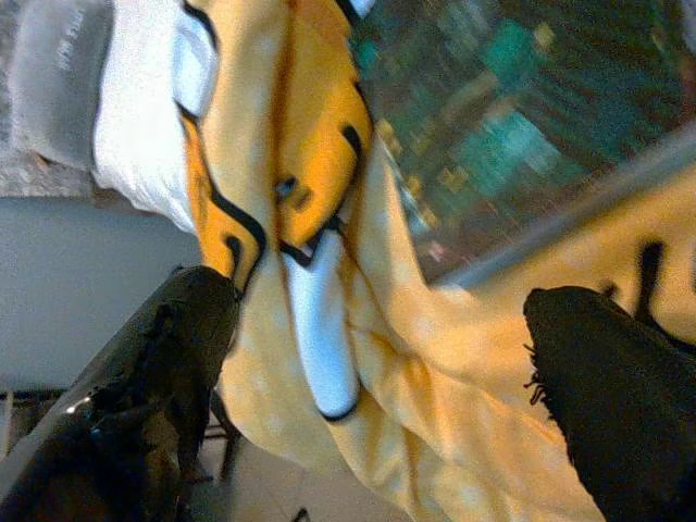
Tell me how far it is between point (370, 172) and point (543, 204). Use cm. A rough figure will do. 10 cm.
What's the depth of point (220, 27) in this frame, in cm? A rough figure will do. 21 cm.
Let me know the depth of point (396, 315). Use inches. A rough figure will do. 8 in.
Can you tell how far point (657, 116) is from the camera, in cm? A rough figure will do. 10 cm.
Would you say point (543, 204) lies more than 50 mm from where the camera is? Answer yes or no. Yes.
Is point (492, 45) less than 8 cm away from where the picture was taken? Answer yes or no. No.
